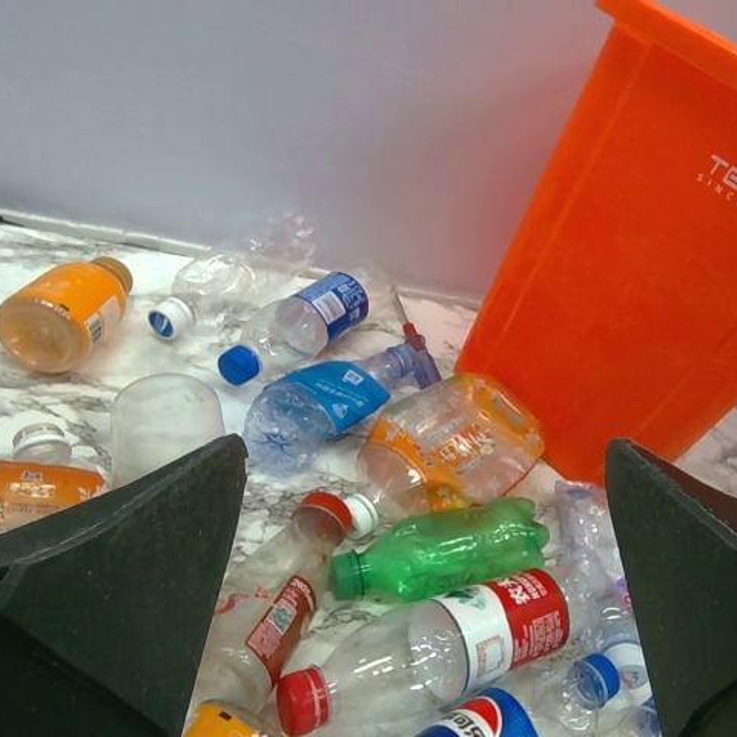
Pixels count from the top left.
Prompt: Determine which is closer to the fingertips between the green bottle near 435,553 and the orange bin near 717,203.
Response: The green bottle

